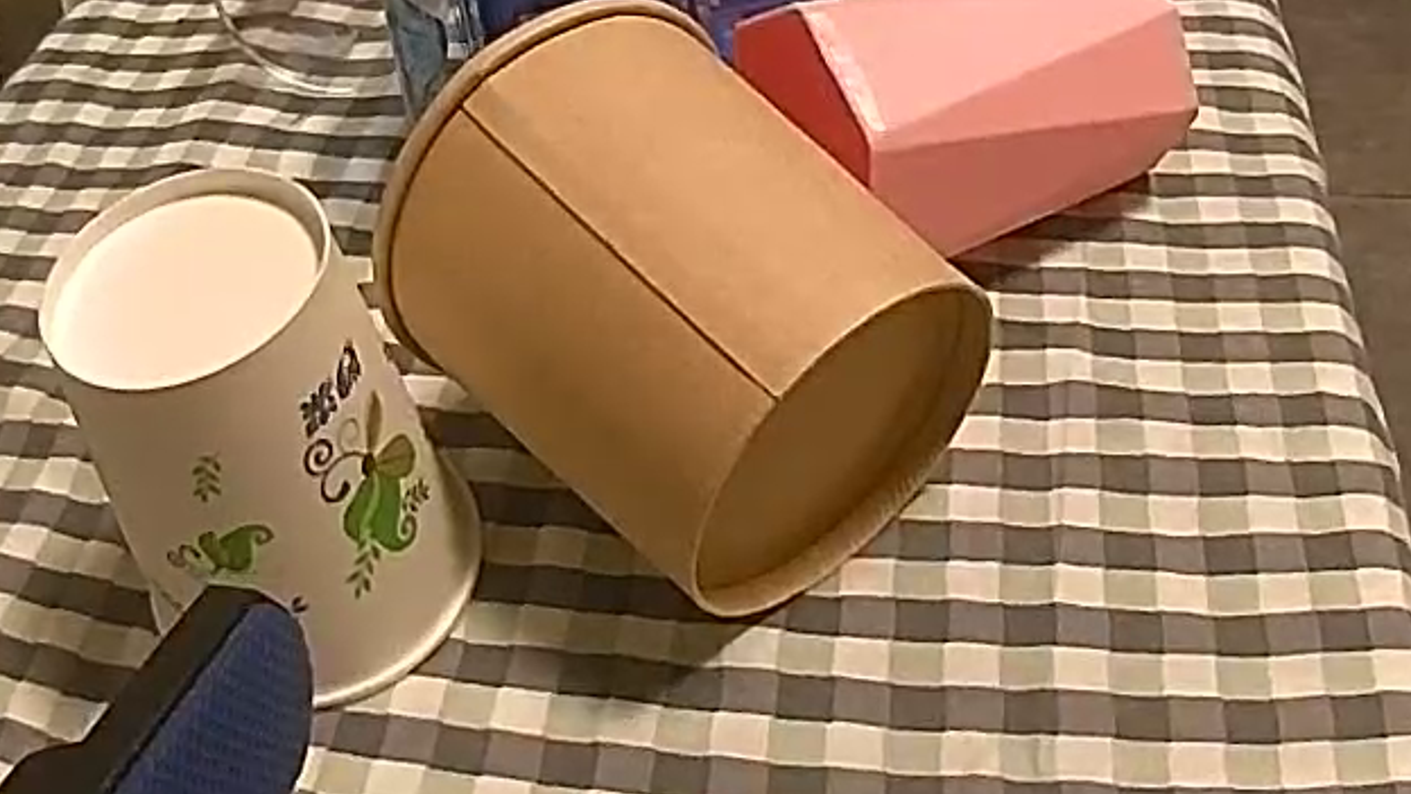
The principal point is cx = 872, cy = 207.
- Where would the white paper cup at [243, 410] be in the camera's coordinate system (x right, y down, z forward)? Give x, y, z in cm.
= -9.9, 3.1, 20.0
